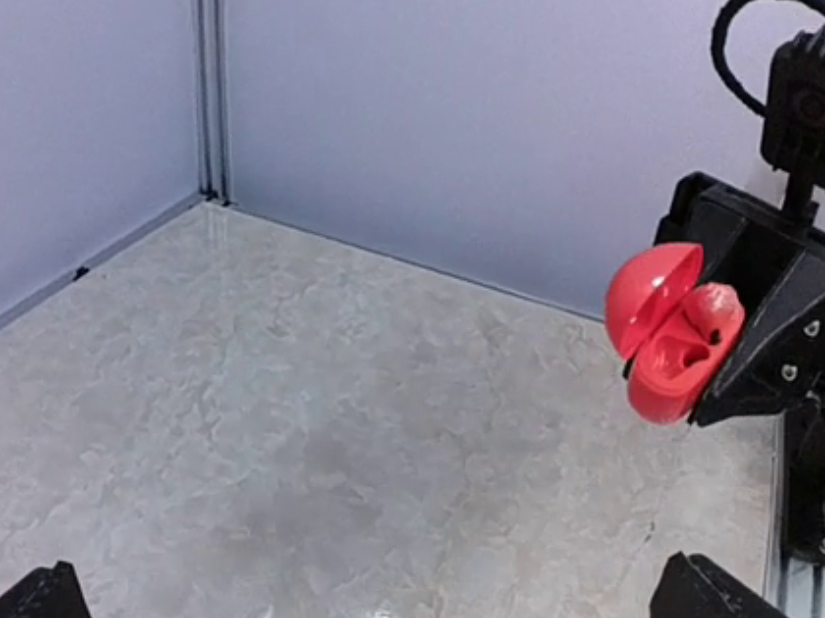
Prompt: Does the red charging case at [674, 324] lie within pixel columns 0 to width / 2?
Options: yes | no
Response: no

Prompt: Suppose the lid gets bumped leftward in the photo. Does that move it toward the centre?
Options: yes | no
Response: yes

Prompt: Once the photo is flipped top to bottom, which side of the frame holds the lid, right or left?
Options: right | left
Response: right

